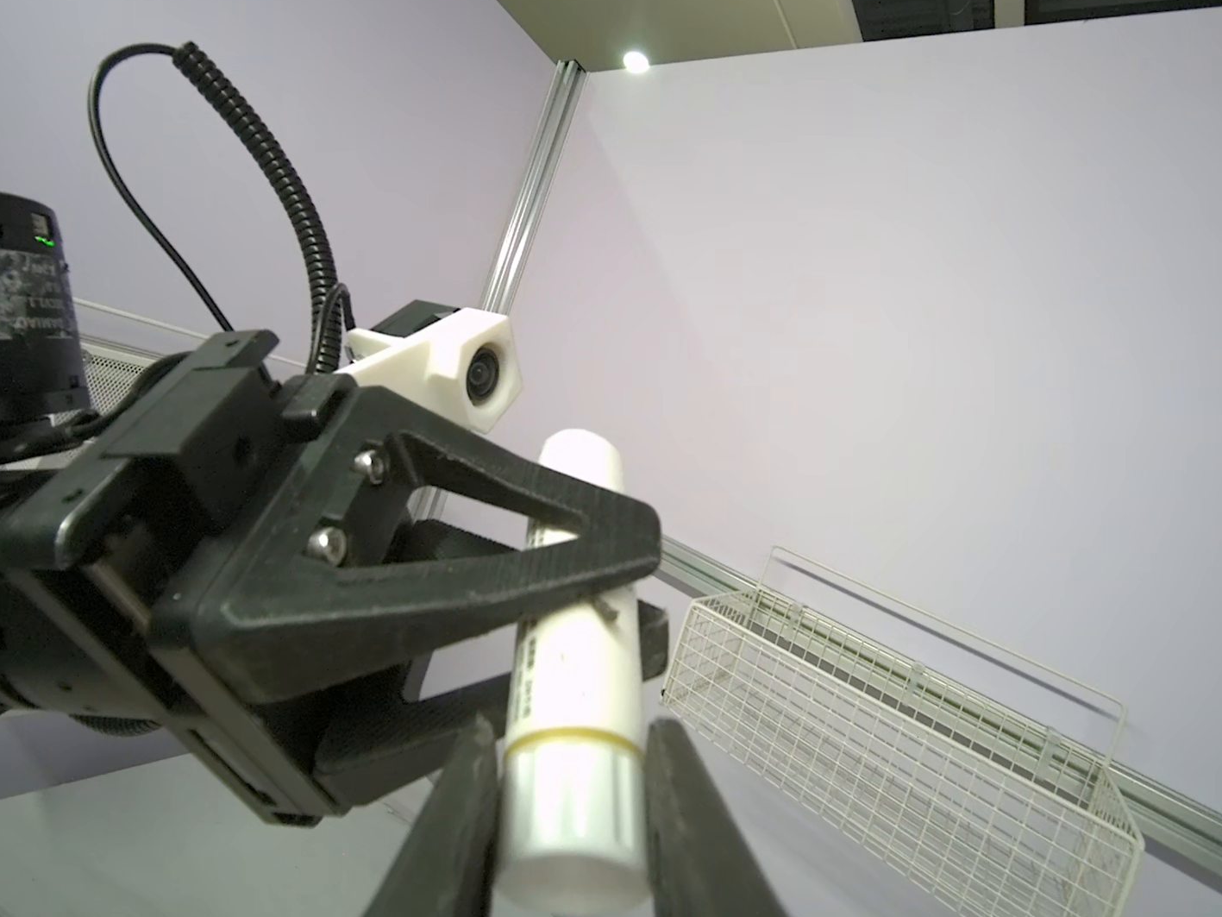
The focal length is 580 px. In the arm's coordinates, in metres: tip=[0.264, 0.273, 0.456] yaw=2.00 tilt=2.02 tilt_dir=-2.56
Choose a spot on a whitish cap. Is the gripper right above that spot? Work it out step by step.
Whitish cap: at (571, 825)
Spot straight below the gripper: (570, 755)
Offset right in the image ≈ 0.000 m
Offset up in the image ≈ -0.013 m
Image right, in the arm's axes = (cos(yaw), sin(yaw)) = (cos(2.00), sin(2.00)) = (-0.416, 0.909)
Image up, in the arm's axes = (-sin(yaw), cos(yaw)) = (-0.909, -0.416)
Move = offset right × image right + offset up × image up = 0.000 × (-0.416, 0.909) + (-0.013) × (-0.909, -0.416) = (0.012, 0.005) m
Target = tip + move = (0.264, 0.273) + (0.012, 0.005) = (0.276, 0.278) m
Length of the move = √(0.012² + 0.005²) = 0.013 m
Lined up (within 0.02 m)? 0.013 < 0.02, so yes
